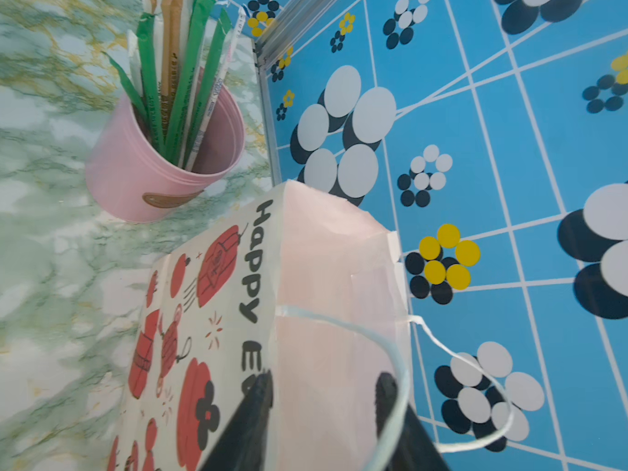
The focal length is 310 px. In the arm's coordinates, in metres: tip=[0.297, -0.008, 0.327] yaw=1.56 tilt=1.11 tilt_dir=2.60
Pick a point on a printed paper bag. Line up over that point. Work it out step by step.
Printed paper bag: pixel (202, 328)
Going straight down, the gripper lands at: (89, 369)
Offset right in the image ≈ 0.022 m
Offset up in the image ≈ 0.025 m
Image right, in the arm's axes = (cos(yaw), sin(yaw)) = (cos(1.56), sin(1.56)) = (0.011, 1.000)
Image up, in the arm's axes = (-sin(yaw), cos(yaw)) = (-1.000, 0.011)
Move = offset right × image right + offset up × image up = 0.022 × (0.011, 1.000) + 0.025 × (-1.000, 0.011) = (-0.025, 0.022) m
Goal = tip + move = (0.297, -0.008) + (-0.025, 0.022) = (0.272, 0.014) m
Distance to move = √((-0.025)² + 0.022²) = 0.033 m
Already lined up (within 0.02 m)? 0.033 ≥ 0.02, so no
